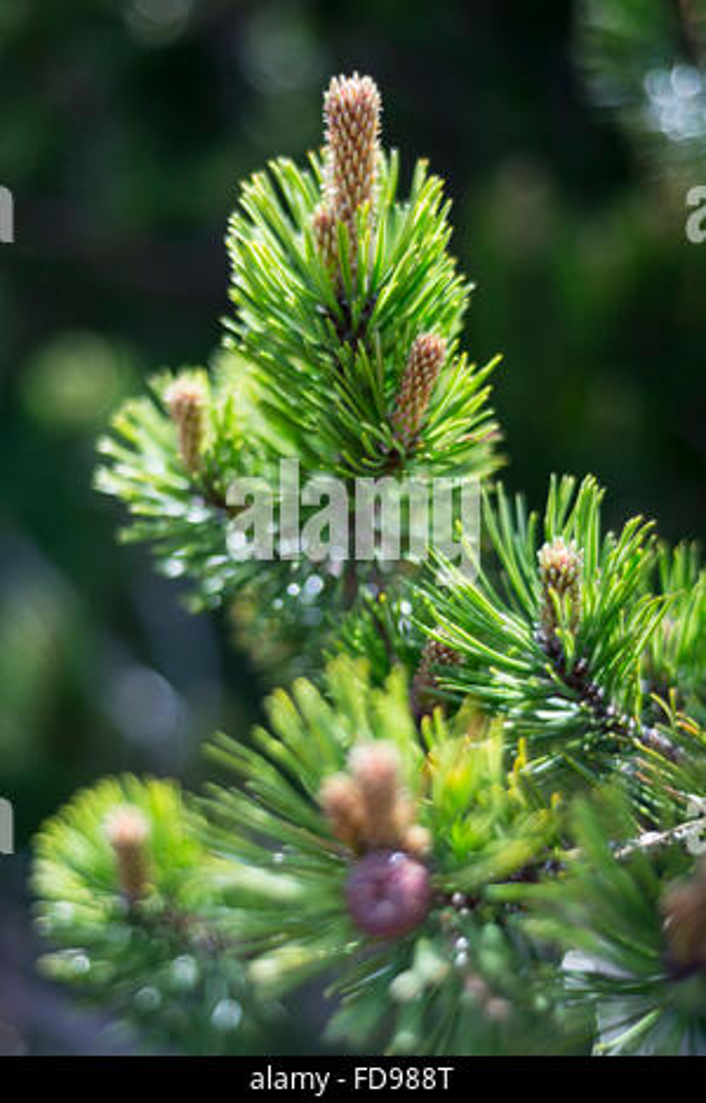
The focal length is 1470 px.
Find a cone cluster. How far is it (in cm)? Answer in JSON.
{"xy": [417, 386], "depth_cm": 32.6}
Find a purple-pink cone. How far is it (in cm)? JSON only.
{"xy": [389, 894], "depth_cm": 27.5}
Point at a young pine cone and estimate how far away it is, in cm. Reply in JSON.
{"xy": [351, 146], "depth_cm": 32.0}
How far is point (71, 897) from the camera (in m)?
0.341
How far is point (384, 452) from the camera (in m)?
0.339
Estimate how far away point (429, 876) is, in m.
0.282
